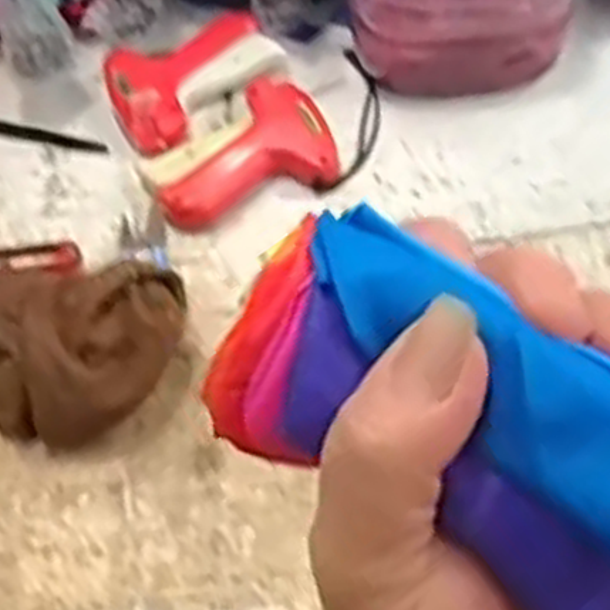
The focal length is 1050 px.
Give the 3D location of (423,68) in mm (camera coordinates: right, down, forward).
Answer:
(81, -162, 703)

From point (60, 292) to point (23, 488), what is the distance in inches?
4.15

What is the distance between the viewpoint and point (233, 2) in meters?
0.791

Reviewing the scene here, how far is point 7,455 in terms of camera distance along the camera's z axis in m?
0.580

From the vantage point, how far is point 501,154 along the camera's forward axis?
2.229 feet

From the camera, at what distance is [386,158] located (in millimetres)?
692

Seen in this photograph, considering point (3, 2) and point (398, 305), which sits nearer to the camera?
point (398, 305)

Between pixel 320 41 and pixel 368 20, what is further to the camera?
pixel 320 41

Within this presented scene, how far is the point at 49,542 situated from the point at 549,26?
1.471 ft

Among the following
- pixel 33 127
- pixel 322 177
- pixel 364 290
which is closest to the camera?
pixel 364 290

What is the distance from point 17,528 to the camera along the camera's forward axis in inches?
21.75

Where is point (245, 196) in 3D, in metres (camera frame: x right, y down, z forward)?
(-0.038, -0.070, 0.673)

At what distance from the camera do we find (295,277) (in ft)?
0.695

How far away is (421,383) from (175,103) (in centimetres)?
54.6

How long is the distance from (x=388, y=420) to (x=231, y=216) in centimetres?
48.2

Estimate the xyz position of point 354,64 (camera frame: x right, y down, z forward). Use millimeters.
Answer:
(36, -175, 749)

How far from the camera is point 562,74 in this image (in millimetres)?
715

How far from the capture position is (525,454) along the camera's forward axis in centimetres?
20.3

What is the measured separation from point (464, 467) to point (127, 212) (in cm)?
49.9

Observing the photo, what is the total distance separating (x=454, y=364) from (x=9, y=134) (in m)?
0.602

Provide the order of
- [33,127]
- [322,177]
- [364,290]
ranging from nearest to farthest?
[364,290] < [322,177] < [33,127]

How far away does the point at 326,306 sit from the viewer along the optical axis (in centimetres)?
21.0
